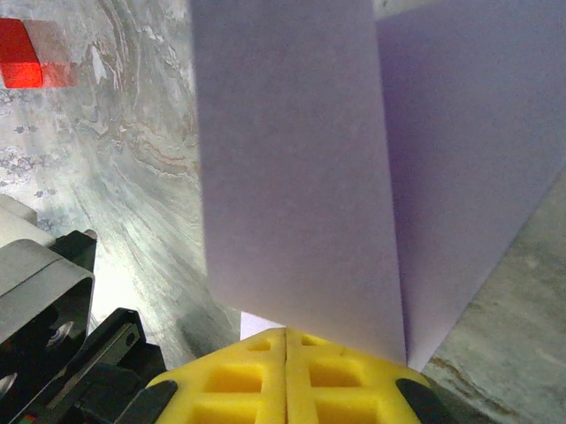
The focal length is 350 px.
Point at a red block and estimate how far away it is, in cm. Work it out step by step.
Pixel: (20, 68)
Edge pixels: (21, 21), (21, 87)
Span in pixels = 87 - 21 = 66 px
Real span ≈ 6.4 cm
Distance = focal length · real span / span in pixels = 350 · 6.4 / 66 = 33.9 cm
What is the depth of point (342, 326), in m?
0.076
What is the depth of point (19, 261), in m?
0.091
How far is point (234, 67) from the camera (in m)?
0.085
